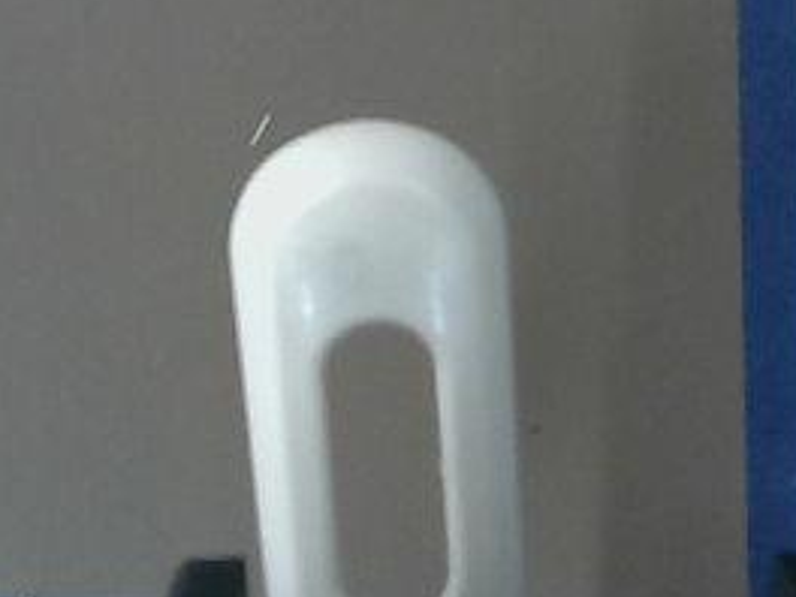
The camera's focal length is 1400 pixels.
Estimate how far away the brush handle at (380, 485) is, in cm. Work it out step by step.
Real size: about 3.6 cm
Endpoints: (258, 491), (514, 479)
Size in the image = sqrt((514 - 258)^2 + (491 - 479)^2) = 256 px
Depth = focal length * real size / size in the image = 1400 * 3.6 / 256 = 19.7 cm
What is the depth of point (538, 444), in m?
0.203
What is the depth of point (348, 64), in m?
0.209
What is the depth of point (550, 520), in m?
0.202
